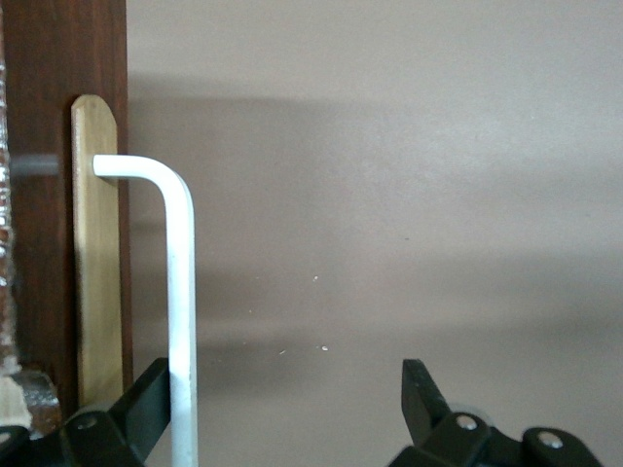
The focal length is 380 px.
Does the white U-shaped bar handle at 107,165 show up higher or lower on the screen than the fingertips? higher
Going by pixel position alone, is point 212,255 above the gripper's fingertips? yes
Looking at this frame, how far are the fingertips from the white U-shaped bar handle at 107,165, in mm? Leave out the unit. 113
